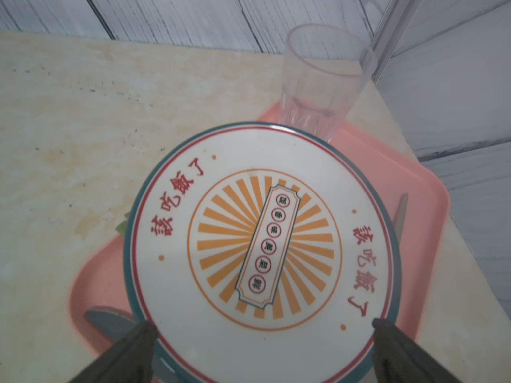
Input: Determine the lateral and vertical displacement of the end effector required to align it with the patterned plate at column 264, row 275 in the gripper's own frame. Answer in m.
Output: Left: 0.002m / down: 0.035m
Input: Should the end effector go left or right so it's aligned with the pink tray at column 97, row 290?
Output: Left
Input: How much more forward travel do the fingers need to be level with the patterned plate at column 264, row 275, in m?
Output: 0.061m
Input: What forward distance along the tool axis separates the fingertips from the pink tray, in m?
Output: 0.049m
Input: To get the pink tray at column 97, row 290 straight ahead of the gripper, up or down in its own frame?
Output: Down
